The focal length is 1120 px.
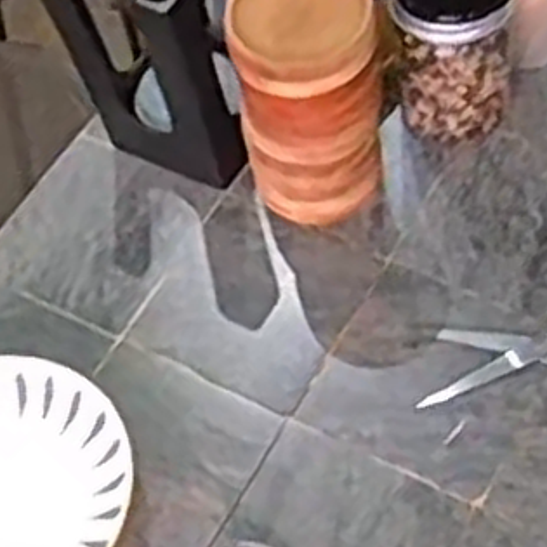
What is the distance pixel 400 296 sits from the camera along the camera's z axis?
843 millimetres

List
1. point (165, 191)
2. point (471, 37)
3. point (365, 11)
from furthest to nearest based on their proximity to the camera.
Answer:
point (165, 191), point (471, 37), point (365, 11)

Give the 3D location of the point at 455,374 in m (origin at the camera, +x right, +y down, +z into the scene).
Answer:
(0.132, 0.073, 0.801)

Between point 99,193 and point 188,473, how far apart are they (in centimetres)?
26.7

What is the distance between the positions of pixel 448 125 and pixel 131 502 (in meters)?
0.384

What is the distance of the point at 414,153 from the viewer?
2.997 feet

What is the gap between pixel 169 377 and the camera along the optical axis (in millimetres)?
842

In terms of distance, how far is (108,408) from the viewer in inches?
31.30

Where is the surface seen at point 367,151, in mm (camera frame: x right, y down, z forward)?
(70, -91, 838)

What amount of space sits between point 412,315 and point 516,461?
141 mm

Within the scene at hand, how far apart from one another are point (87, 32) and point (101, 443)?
1.024 ft

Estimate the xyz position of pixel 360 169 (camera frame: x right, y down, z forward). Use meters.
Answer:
(0.066, -0.079, 0.853)

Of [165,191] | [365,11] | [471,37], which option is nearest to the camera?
[365,11]

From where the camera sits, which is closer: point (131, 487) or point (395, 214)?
point (131, 487)

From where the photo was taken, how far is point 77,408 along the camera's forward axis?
31.96 inches

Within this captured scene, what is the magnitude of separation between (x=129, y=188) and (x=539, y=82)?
353mm

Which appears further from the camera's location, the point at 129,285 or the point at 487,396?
the point at 129,285

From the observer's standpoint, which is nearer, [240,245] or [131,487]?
[131,487]

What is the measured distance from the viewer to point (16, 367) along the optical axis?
0.838m

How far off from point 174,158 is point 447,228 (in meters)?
0.227

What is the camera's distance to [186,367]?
84.6 cm

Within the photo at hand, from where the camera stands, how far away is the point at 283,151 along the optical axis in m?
0.814

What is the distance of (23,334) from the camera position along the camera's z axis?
34.75 inches
